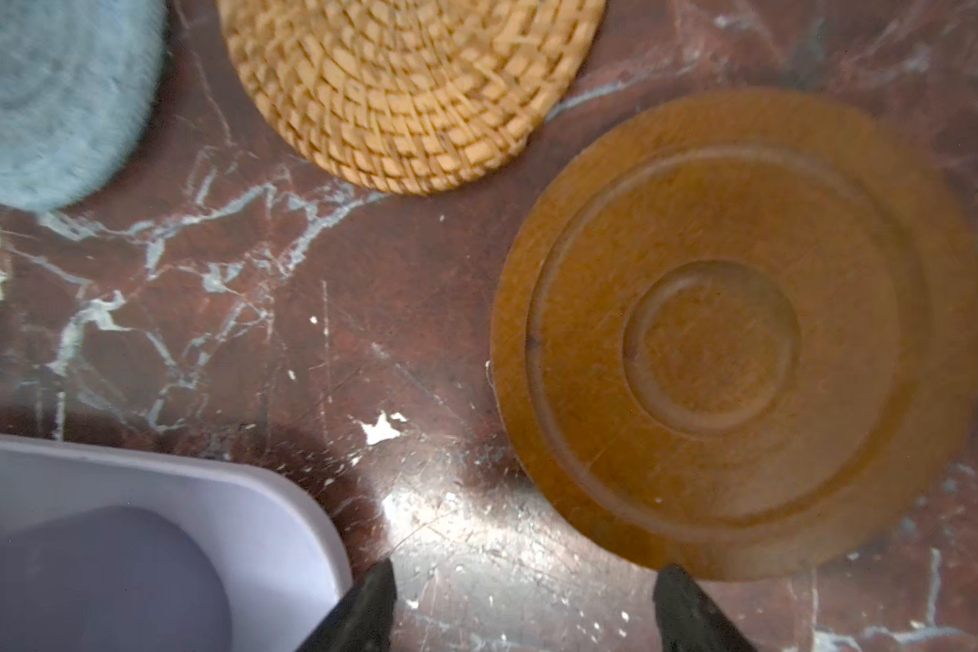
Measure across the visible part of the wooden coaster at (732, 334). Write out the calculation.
Real size ≈ 10.9 cm
Edges: (717, 93), (764, 577)
Apparent size = √((764 - 717)² + (577 - 93)²) = 486 px
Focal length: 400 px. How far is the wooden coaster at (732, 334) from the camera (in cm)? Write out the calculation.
Distance from the camera = focal length × real size / apparent size = 400 × 10.9 / 486 = 9.0 cm
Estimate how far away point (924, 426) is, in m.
0.091
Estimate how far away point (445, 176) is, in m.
0.106
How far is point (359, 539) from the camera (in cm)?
13.0
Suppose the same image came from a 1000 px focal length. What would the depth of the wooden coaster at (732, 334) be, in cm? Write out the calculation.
Distance from the camera = focal length × real size / apparent size = 1000 × 10.9 / 486 = 22.4 cm
